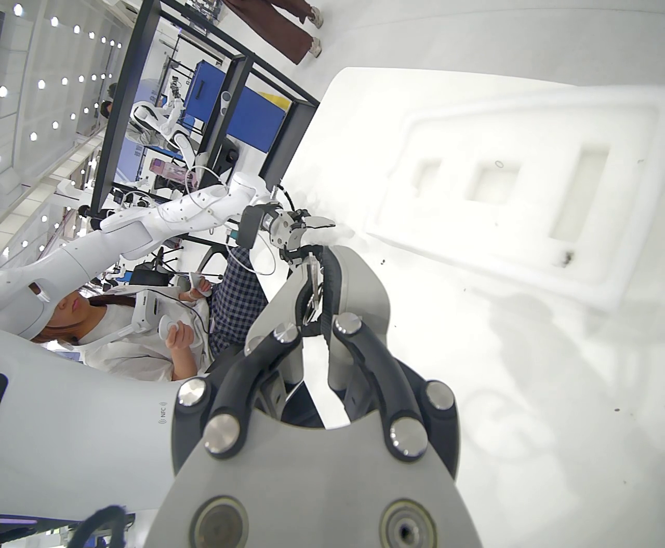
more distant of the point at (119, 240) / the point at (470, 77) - The point at (119, 240)
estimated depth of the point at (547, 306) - 9.5 inches
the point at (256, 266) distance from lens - 29.3 inches
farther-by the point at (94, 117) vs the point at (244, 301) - 142.0 inches
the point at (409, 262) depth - 14.8 inches
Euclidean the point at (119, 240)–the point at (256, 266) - 13.2 inches
